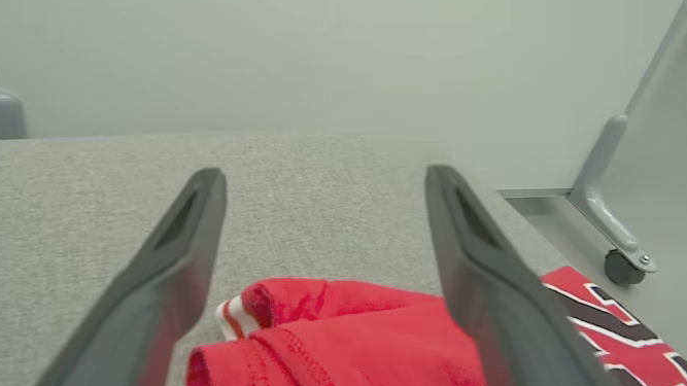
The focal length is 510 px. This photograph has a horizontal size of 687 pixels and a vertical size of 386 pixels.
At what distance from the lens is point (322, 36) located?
0.659 m

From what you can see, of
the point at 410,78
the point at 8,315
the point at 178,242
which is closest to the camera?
the point at 178,242

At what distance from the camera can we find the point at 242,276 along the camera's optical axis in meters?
0.252

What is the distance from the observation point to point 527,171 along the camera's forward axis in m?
0.934

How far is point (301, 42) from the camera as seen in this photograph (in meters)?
0.656

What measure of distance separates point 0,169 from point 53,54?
1.171ft

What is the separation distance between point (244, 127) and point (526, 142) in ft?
1.597

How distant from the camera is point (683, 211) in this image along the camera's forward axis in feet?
3.984

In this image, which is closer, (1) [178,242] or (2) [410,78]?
(1) [178,242]

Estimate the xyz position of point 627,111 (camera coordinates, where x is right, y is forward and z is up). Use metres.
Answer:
(0.496, 0.909, 0.143)

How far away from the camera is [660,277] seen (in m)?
1.000

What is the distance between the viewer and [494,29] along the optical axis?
72.8 centimetres

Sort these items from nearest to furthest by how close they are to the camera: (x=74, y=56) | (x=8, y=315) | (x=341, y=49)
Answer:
1. (x=8, y=315)
2. (x=74, y=56)
3. (x=341, y=49)

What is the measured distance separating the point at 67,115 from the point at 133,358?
0.654 metres

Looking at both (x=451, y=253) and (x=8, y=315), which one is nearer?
(x=451, y=253)

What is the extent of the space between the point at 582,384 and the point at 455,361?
122mm

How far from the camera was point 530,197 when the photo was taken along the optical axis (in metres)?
0.984

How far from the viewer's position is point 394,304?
0.218m

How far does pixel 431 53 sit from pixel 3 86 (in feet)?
1.843

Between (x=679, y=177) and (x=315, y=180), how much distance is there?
1319 millimetres

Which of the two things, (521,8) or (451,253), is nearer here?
(451,253)

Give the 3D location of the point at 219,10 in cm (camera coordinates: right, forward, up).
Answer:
(-15.1, 59.7, 22.3)

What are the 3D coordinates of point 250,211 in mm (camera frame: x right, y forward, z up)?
(-54, 296, -11)
